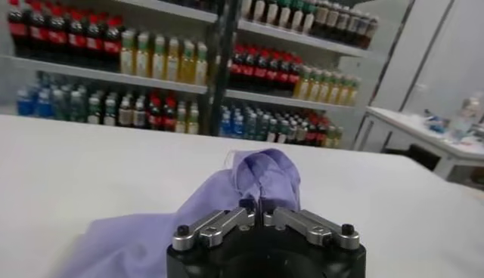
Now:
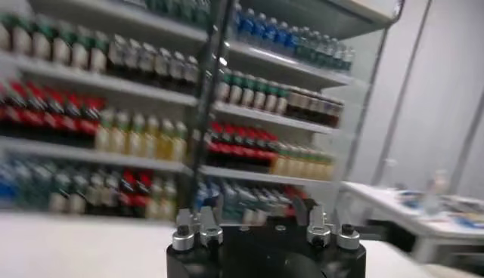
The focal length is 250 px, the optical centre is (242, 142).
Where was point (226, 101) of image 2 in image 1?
[249, 18]
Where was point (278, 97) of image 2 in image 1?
[305, 13]
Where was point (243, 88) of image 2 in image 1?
[268, 4]
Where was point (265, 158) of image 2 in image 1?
[289, 81]
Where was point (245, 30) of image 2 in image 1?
out of view
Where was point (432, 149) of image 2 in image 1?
[471, 76]
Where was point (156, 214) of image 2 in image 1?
hidden
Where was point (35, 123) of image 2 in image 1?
[58, 43]
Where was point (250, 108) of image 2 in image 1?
[274, 26]
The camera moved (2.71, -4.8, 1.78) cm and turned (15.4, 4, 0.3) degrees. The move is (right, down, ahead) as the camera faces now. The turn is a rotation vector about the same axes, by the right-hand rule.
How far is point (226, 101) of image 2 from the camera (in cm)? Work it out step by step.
In image 1: (249, 18)
Lens distortion: small
With the camera's turn undone = (249, 18) rotated by (-15.4, -4, -0.3) degrees = (231, 93)
Parallax in y = 93 - 101 = -8 px, too small to triangulate
Depth ≈ 140.2 cm
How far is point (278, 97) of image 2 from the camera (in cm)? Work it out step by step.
In image 1: (305, 13)
Lens distortion: small
With the camera's turn undone = (305, 13) rotated by (-15.4, -4, -0.3) degrees = (281, 90)
Parallax in y = 90 - 97 = -7 px, too small to triangulate
Depth ≈ 148.3 cm
